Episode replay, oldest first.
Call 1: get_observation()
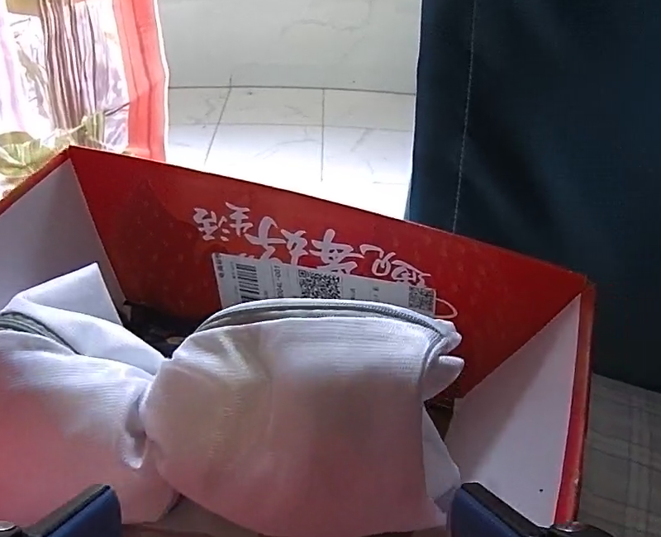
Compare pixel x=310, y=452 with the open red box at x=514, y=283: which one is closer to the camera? pixel x=310, y=452
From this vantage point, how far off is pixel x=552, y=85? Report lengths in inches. 13.1 inches
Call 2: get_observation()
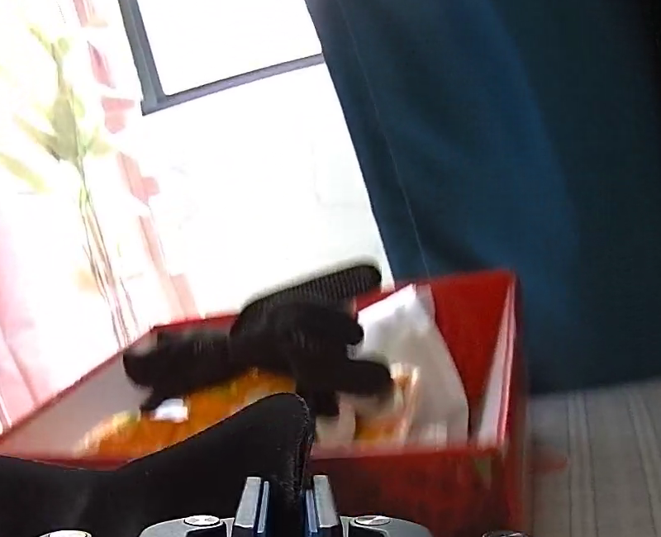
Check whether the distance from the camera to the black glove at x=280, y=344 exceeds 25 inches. no
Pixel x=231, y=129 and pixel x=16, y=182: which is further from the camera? pixel x=231, y=129
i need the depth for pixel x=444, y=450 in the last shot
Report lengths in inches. 8.5 inches
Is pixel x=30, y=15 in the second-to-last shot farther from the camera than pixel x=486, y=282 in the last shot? yes
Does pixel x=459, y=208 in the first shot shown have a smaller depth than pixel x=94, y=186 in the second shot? yes
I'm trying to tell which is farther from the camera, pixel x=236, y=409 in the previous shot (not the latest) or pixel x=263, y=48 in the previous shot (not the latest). pixel x=263, y=48 in the previous shot (not the latest)
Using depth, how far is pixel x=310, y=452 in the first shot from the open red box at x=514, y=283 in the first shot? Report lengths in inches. 5.8 inches
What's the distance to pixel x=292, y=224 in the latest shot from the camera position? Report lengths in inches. 84.6 inches
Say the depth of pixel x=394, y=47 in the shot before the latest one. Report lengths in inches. 75.1 inches
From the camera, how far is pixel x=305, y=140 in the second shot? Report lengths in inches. 82.5 inches
